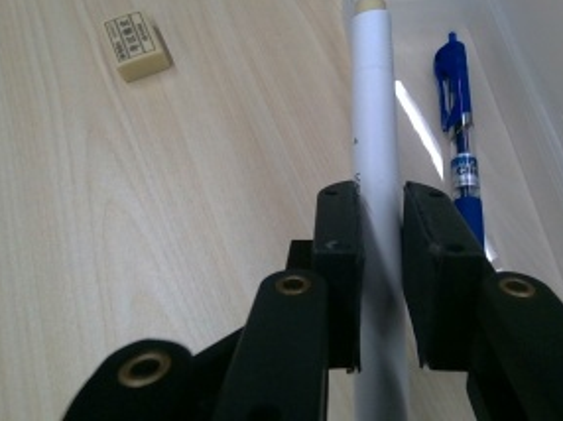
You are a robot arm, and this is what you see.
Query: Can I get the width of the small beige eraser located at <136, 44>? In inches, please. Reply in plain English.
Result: Around 0.9 inches, I'd say.
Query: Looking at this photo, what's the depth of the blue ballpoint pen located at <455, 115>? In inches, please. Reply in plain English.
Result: 7.8 inches from the camera.
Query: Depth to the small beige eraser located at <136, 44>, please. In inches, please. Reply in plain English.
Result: 8.0 inches or so.
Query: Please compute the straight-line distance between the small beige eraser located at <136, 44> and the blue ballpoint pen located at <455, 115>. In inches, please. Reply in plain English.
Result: It comes to 6.1 inches.
